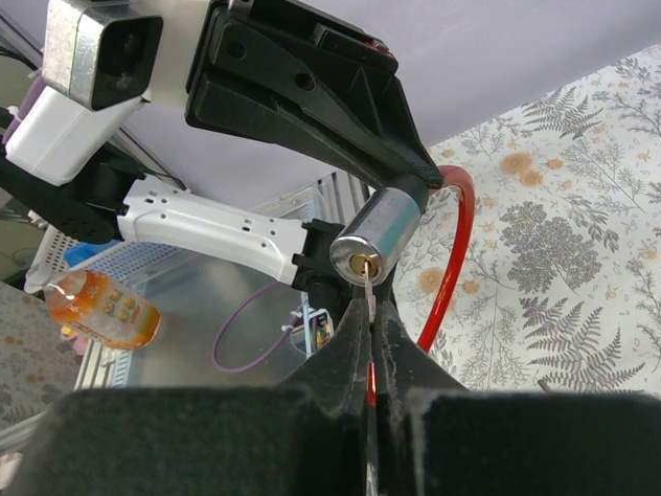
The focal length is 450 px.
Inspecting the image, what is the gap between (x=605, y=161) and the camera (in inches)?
22.34

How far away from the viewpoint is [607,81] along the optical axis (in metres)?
0.648

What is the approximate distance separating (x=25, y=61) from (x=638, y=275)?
0.808 metres

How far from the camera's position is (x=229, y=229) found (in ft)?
1.680

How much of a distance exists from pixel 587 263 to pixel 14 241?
105.03 inches

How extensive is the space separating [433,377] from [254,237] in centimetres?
44.4

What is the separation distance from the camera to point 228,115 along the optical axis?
22.6 cm

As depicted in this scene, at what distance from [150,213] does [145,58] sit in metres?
0.309

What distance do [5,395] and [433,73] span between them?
209.8 centimetres

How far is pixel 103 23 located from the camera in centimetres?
18.0

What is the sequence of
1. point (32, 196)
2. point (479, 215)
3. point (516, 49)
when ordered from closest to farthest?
point (32, 196), point (479, 215), point (516, 49)

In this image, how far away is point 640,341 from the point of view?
16.75 inches

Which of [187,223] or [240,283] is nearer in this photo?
[187,223]

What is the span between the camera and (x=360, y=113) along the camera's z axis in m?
0.237

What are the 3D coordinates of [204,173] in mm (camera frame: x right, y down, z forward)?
(-218, -130, 817)

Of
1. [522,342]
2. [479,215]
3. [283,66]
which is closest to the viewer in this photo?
[283,66]

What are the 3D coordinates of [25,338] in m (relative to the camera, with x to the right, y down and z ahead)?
(-1.320, 0.395, 2.091)

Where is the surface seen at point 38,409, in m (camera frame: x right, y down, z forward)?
(-1.210, 0.674, 1.988)

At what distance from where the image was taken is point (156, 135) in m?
0.756

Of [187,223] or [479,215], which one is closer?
[187,223]

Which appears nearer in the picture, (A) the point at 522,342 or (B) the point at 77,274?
(A) the point at 522,342

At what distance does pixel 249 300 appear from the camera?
742 mm

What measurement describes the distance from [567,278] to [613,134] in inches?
9.43
